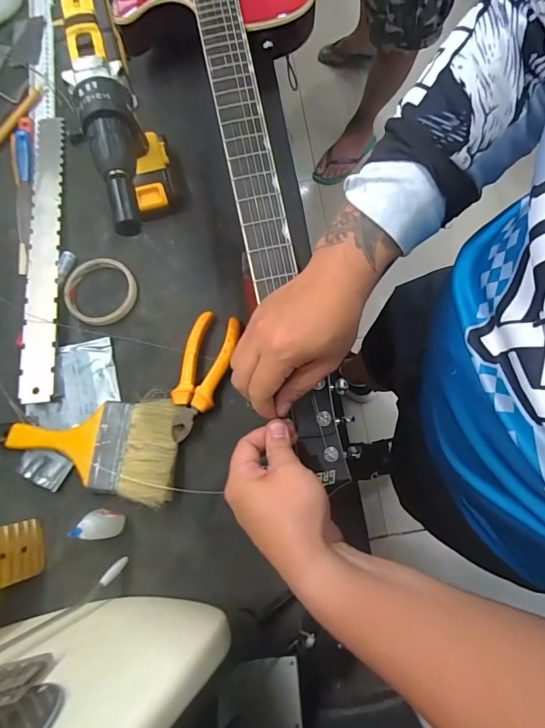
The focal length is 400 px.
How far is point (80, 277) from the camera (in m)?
0.498
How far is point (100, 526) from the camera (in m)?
0.389
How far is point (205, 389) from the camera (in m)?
0.455
